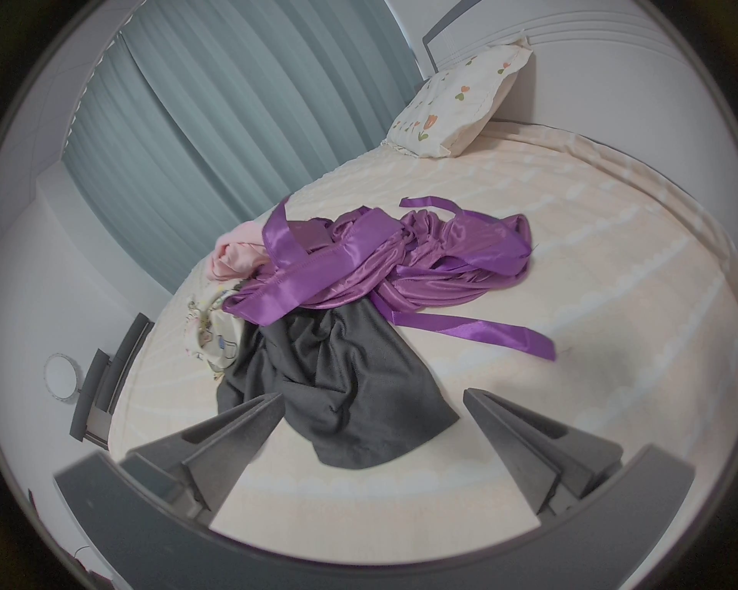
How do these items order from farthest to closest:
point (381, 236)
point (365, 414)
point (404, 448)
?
point (381, 236) > point (365, 414) > point (404, 448)

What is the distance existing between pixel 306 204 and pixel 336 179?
183 millimetres

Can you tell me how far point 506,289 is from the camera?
158 mm

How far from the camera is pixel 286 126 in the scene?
99.0 centimetres

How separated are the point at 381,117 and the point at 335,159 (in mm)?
413

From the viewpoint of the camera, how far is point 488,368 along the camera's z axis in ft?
0.421

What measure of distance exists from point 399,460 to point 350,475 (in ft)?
0.131

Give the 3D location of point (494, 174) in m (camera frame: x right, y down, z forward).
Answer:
(0.221, -0.210, 0.279)

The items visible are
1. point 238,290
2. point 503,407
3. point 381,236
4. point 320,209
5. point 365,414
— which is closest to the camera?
point 503,407

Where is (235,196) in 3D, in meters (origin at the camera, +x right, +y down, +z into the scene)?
(-1.043, -0.770, 1.286)

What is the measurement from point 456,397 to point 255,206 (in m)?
1.751

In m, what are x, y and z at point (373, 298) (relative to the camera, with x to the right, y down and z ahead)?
(0.005, 0.004, 0.203)

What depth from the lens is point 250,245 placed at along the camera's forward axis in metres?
0.235

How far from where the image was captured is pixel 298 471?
0.131m

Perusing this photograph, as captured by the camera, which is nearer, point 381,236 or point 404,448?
point 404,448

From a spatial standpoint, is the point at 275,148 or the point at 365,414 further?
the point at 275,148

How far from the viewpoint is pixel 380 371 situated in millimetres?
159

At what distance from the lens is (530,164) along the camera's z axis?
0.261 metres

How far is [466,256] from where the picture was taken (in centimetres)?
16.2

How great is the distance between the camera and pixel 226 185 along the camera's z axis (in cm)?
120.7

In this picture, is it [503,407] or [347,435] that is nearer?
[503,407]

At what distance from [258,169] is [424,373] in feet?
5.354

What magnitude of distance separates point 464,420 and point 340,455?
0.305 feet
